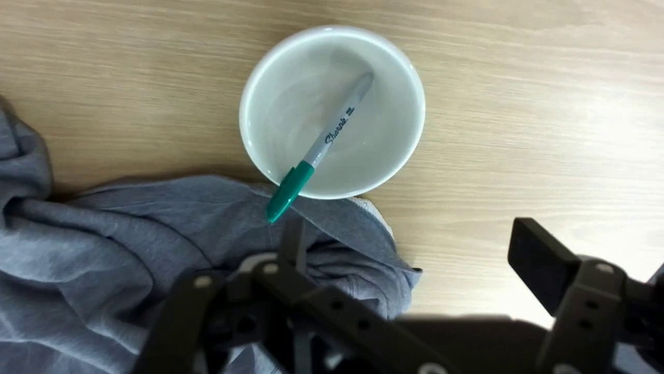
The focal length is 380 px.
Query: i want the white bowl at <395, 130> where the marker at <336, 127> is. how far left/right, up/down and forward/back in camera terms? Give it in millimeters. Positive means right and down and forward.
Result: -45, -1, -9
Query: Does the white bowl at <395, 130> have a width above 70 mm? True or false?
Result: true
